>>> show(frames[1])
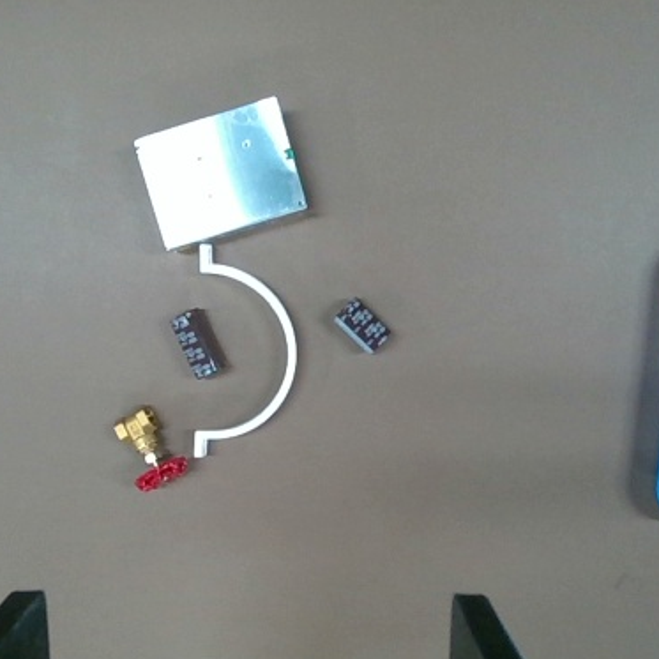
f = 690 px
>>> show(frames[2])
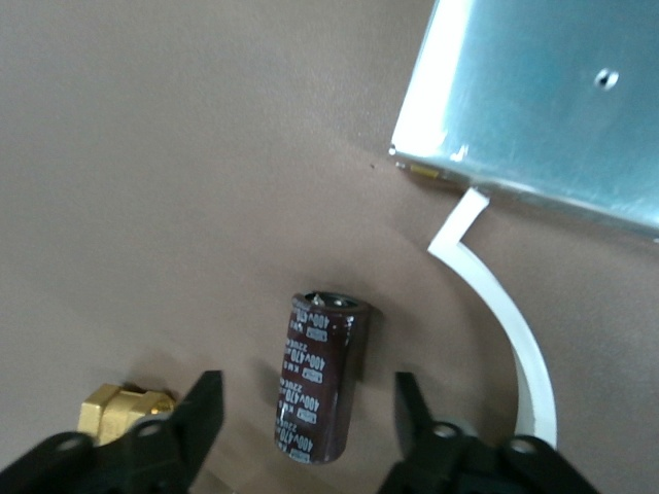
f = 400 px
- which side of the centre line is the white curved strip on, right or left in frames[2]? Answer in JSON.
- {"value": "right"}
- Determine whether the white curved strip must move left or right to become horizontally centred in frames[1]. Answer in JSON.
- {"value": "right"}
